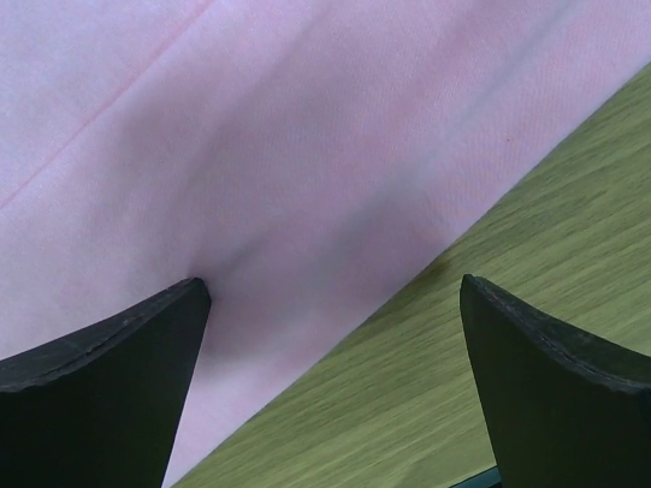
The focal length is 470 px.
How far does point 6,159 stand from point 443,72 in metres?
0.121

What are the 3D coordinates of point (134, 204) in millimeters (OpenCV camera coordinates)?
(-55, -11, 139)

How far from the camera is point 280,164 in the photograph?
137 mm

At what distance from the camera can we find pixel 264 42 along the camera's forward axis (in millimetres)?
121

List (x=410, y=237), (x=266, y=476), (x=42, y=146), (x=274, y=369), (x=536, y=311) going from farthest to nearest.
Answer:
(x=266, y=476)
(x=274, y=369)
(x=410, y=237)
(x=42, y=146)
(x=536, y=311)

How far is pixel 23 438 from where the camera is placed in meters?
0.070

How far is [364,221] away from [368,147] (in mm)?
24

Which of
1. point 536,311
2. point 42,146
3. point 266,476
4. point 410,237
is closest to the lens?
point 536,311

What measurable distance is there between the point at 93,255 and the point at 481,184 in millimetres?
121

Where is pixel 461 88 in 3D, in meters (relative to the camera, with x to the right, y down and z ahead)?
(0.039, -0.044, 0.131)

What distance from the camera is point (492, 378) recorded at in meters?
0.116

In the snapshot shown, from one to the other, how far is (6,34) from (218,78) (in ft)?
0.164

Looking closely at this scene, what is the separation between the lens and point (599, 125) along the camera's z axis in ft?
0.460

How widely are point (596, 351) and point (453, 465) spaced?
0.495 feet

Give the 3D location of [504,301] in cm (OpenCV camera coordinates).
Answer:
(4.5, 1.4, 11.5)

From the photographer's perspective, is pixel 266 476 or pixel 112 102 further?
pixel 266 476

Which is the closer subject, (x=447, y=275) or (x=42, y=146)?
(x=42, y=146)

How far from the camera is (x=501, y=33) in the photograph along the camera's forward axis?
12.5 centimetres

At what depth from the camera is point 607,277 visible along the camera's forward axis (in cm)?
16.8

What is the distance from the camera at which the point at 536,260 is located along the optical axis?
0.162 meters

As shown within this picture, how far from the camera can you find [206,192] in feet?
0.456
